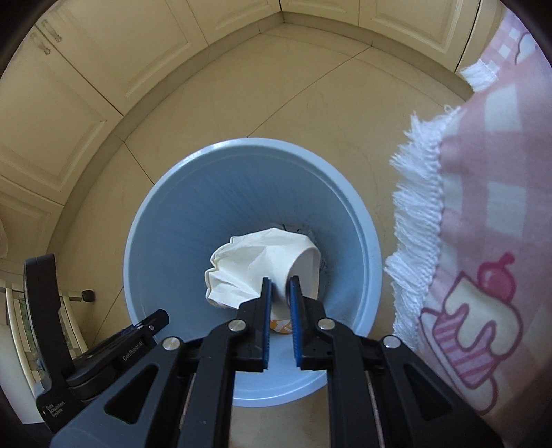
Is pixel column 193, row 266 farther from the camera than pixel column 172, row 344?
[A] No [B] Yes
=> [B]
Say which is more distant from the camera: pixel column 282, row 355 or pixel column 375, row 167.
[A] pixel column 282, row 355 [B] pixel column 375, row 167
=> [B]
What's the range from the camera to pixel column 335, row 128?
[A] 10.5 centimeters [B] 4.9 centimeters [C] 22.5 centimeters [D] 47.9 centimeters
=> [D]
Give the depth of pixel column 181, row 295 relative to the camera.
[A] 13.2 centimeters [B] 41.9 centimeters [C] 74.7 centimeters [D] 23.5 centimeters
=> [D]
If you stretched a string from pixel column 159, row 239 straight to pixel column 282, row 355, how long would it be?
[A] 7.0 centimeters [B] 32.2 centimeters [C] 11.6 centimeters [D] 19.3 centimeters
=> [D]
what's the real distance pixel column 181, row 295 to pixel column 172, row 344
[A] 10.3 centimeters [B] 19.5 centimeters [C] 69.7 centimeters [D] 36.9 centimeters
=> [B]
